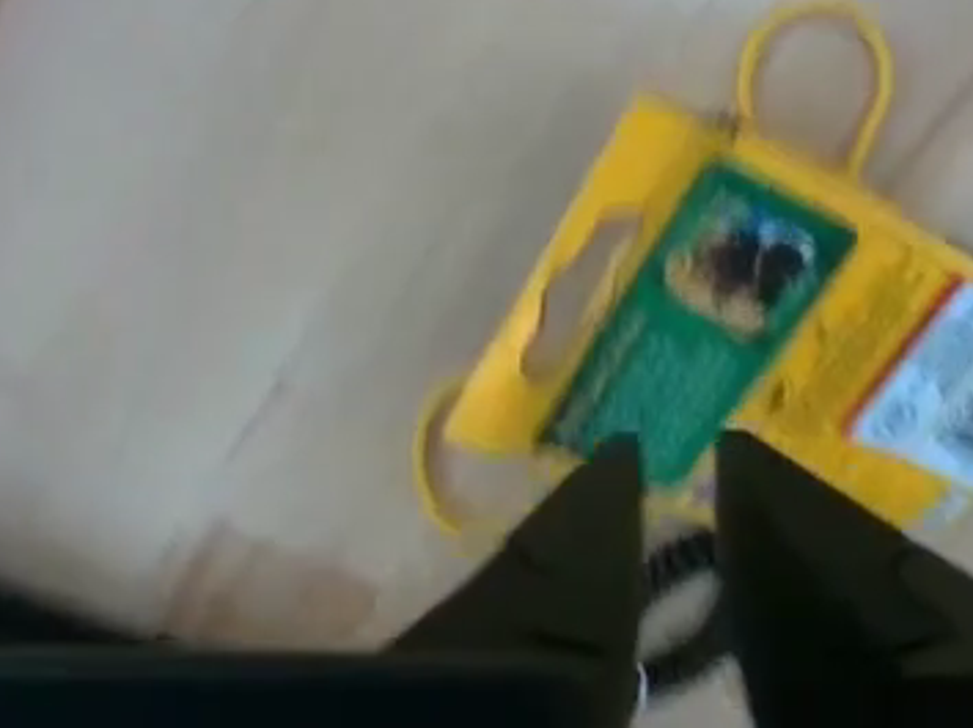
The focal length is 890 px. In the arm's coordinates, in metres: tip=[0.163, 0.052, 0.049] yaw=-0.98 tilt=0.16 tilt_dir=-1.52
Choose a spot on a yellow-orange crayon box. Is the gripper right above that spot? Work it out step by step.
Yellow-orange crayon box: at (776, 342)
Where the gripper would land: (625, 313)
Offset right in the image ≈ 0.026 m
Offset up in the image ≈ -0.006 m
Image right, in the arm's axes = (cos(yaw), sin(yaw)) = (cos(-0.98), sin(-0.98)) = (0.557, -0.830)
Image up, in the arm's axes = (-sin(yaw), cos(yaw)) = (0.830, 0.557)
Move = offset right · image right + offset up · image up = 0.026 · (0.557, -0.830) + (-0.006) · (0.830, 0.557) = (0.010, -0.025) m
New position = tip + move = (0.163, 0.052) + (0.010, -0.025) = (0.173, 0.027) m
Distance to move = √(0.010² + (-0.025)²) = 0.027 m
Lined up (within 0.02 m)? 0.027 ≥ 0.02, so no
